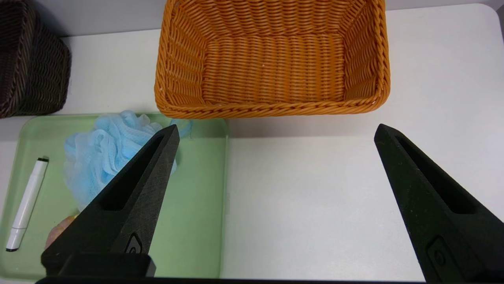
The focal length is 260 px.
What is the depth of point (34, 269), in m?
0.403
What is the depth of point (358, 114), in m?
0.384
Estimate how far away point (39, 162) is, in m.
0.428
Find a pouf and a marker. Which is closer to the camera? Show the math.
Pouf: at (106, 149), depth ≈ 31.0 cm
Marker: at (25, 200), depth ≈ 41.6 cm
Depths: 31.0 < 41.6
Closer to the camera: pouf
